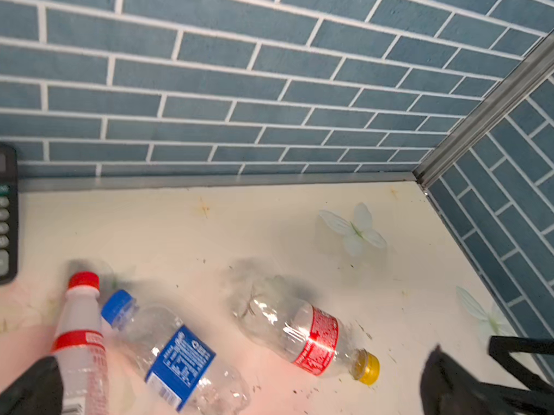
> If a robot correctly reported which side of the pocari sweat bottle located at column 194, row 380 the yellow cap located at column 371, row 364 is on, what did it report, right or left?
right
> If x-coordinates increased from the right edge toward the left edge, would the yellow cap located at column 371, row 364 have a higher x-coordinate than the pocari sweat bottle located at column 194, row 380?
no
